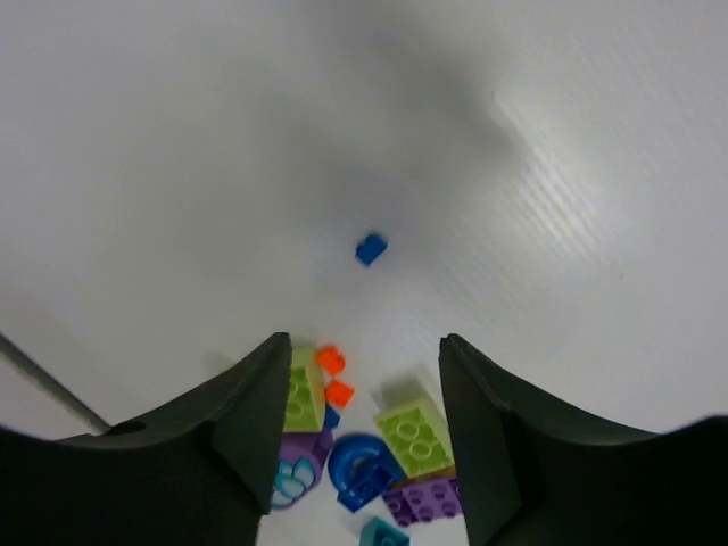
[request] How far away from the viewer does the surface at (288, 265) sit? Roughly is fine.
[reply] 26cm.
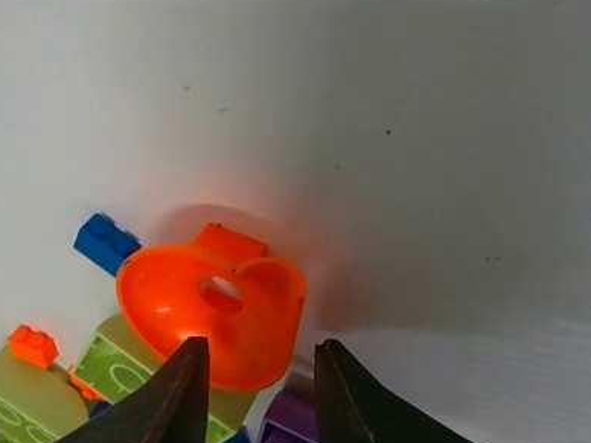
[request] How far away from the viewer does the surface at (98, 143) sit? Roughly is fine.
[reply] 15cm.
